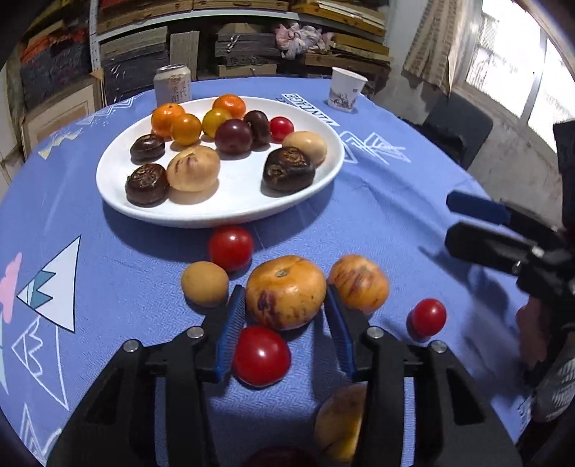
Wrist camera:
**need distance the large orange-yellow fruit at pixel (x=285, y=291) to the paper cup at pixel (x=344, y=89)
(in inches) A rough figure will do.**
16 inches

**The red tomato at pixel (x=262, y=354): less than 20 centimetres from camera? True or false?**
True

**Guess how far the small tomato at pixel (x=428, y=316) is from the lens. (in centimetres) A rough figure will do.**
12 centimetres

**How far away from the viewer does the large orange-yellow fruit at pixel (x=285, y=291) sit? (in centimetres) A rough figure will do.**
10 centimetres

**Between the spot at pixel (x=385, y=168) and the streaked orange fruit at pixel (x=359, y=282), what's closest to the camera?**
The streaked orange fruit at pixel (x=359, y=282)

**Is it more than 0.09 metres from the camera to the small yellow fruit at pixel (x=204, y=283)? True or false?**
True

